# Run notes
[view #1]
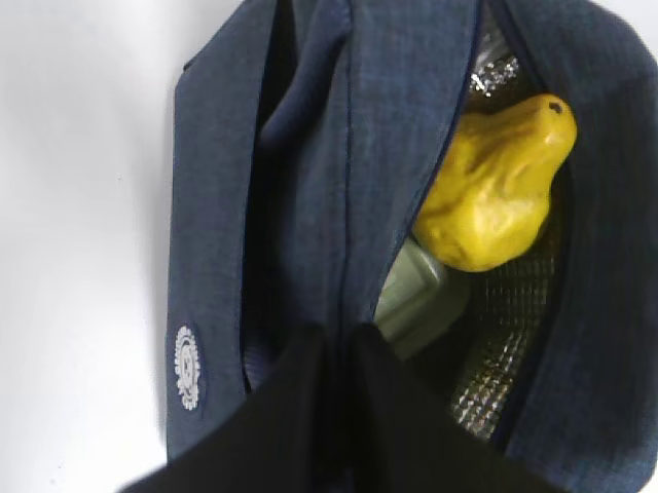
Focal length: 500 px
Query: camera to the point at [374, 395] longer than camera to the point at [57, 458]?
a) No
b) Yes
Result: a)
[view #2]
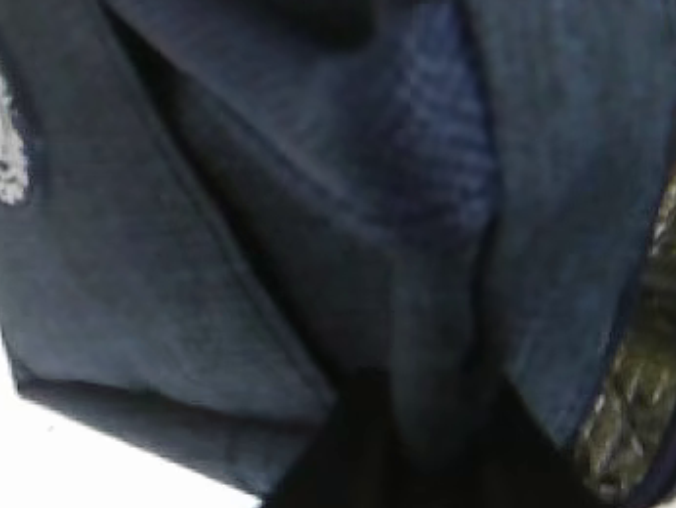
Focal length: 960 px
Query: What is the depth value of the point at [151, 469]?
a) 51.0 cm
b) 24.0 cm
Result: b)
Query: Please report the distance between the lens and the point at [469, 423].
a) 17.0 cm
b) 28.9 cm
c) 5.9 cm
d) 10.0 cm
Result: d)
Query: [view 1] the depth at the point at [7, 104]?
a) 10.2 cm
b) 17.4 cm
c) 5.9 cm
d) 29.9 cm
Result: d)
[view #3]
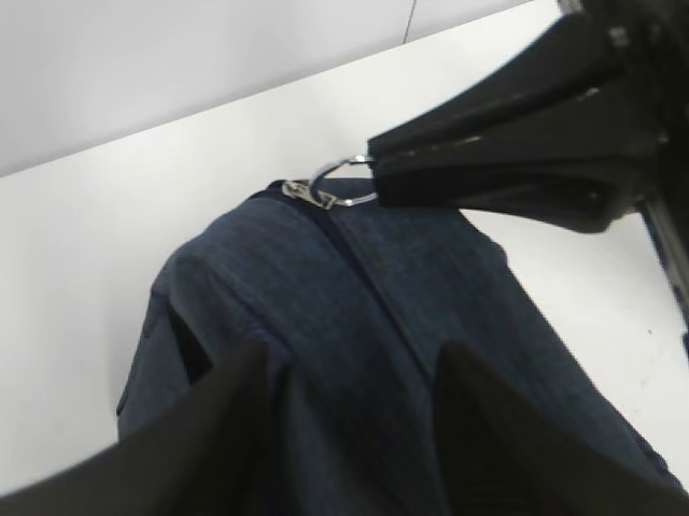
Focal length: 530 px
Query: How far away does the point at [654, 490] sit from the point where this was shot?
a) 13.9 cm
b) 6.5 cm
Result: b)
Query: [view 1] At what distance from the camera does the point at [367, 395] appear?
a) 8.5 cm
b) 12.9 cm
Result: a)
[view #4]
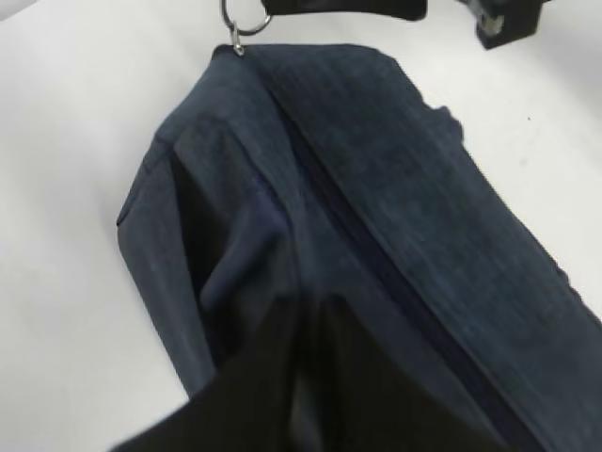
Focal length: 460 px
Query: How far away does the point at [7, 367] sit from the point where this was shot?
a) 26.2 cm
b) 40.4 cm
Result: a)
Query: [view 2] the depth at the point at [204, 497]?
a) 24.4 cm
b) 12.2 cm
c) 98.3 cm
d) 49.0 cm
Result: a)
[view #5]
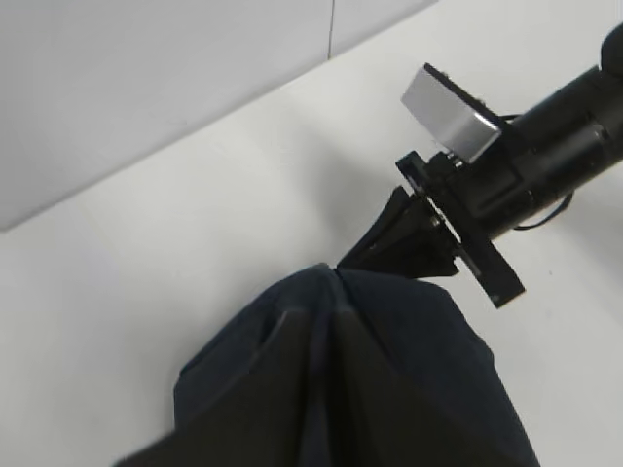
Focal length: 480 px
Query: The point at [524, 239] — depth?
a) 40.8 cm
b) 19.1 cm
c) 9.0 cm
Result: a)
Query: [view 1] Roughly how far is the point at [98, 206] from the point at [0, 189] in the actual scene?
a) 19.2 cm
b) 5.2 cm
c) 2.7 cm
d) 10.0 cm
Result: b)
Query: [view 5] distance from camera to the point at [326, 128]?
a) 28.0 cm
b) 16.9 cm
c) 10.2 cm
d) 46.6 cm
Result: d)
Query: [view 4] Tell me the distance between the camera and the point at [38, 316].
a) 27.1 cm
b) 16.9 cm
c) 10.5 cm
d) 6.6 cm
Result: a)
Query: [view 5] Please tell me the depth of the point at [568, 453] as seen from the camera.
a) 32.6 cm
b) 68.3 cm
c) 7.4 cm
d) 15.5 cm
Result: a)
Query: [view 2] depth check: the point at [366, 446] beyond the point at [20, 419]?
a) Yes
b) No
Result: b)
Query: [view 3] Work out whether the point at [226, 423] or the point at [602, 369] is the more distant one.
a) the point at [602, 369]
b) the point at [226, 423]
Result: a)
